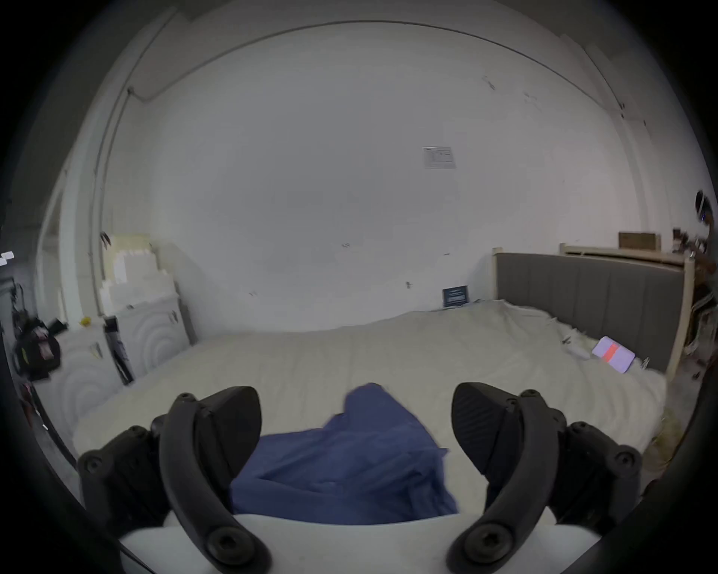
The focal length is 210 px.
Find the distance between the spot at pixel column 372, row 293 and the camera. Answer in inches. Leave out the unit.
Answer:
50.3
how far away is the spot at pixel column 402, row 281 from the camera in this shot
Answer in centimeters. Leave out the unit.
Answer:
127.0
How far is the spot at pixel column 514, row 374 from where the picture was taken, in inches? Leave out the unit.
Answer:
19.1
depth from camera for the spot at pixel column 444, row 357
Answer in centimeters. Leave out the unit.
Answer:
68.4
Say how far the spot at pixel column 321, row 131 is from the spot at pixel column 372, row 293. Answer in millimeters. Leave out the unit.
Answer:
1099
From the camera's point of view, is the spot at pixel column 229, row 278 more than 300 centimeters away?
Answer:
No.
